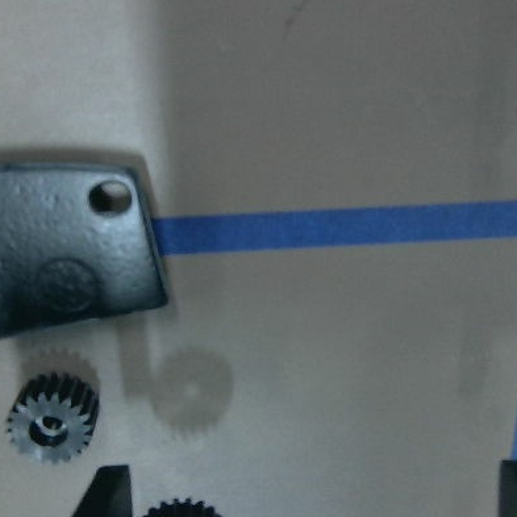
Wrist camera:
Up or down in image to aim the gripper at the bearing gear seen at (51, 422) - up
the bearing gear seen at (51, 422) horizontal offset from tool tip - left: 7cm
